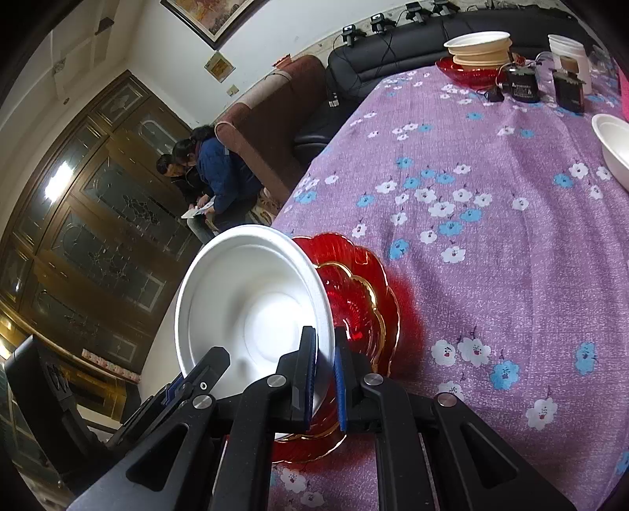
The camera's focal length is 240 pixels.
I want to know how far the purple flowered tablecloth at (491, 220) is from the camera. 17.8 cm
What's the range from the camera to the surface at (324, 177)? 35.5 cm
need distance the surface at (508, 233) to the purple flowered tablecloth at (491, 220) 2.2 cm
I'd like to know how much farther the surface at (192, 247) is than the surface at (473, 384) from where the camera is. 267.4 cm
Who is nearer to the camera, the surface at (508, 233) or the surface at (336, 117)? the surface at (508, 233)
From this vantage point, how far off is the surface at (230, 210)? 160.9 cm
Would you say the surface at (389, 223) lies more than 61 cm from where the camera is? no
